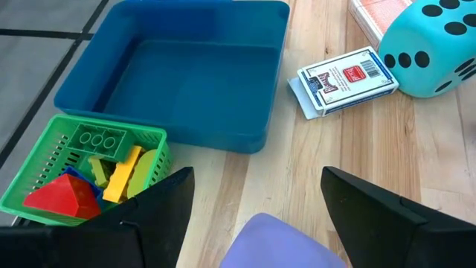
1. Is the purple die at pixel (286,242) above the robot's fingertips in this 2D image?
No.
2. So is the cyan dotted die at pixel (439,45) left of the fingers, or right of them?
To line up with the cyan dotted die at pixel (439,45), the gripper must shift right.
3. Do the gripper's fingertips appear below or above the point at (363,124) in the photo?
The gripper's fingertips appear below the point at (363,124) in the photo.
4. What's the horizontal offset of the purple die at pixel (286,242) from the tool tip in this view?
Lining my fingers up with the purple die at pixel (286,242) takes a sideways move of 2.2 cm to the right.
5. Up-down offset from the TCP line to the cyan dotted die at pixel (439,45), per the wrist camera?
The gripper's vertical error to the cyan dotted die at pixel (439,45), expressed in its own frame, is 5.9 cm up.
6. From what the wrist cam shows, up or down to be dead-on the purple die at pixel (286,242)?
The gripper, to aim squarely at the purple die at pixel (286,242), must move in the image down.
